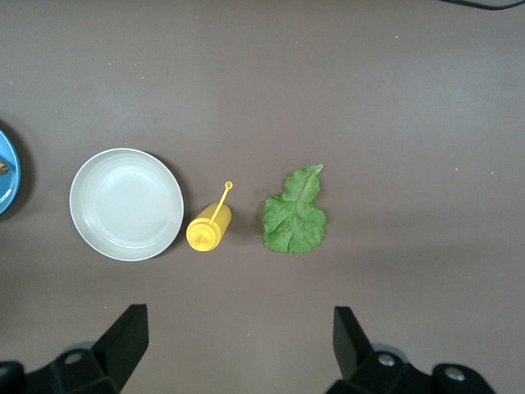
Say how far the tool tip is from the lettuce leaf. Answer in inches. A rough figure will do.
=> 16 in
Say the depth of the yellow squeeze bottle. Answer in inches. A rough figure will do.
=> 16 in
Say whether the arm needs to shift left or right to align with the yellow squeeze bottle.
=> left
